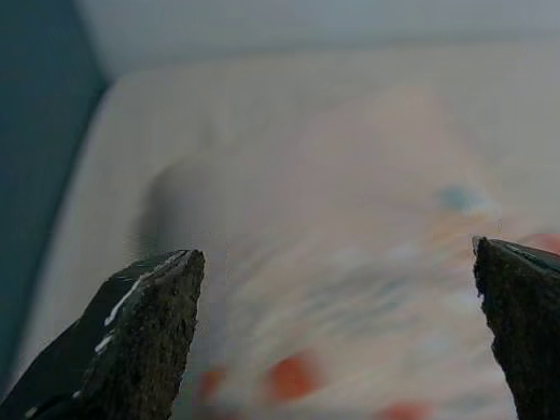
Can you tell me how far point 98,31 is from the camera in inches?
34.66

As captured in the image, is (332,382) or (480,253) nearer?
(480,253)

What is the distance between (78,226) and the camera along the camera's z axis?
0.61 m

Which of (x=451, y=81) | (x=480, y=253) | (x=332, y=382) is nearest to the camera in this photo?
(x=480, y=253)

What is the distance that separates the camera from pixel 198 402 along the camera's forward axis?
0.27 m

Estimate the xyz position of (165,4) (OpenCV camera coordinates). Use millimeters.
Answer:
(-219, -393, 861)

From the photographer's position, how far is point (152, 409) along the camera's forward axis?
7.7 cm

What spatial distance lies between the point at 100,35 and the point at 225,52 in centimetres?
24.4

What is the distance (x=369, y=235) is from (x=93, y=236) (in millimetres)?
422

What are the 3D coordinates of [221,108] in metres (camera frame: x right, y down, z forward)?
(-0.106, -0.185, 0.819)

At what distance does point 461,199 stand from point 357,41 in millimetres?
681

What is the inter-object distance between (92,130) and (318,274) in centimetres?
63.5

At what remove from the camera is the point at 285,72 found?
34.45 inches

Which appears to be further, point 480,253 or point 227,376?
point 227,376

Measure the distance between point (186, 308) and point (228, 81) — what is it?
0.82 meters

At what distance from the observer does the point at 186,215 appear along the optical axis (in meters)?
0.42

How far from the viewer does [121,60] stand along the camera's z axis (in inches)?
36.04

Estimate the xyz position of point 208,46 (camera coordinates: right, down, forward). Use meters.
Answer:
(-0.145, -0.332, 0.911)

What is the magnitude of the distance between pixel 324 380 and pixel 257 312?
0.210ft

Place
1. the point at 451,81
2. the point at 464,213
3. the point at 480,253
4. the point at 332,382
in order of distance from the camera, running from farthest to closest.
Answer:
1. the point at 451,81
2. the point at 464,213
3. the point at 332,382
4. the point at 480,253

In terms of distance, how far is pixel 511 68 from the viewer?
2.727 feet

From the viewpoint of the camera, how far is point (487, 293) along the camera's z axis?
9.9 cm
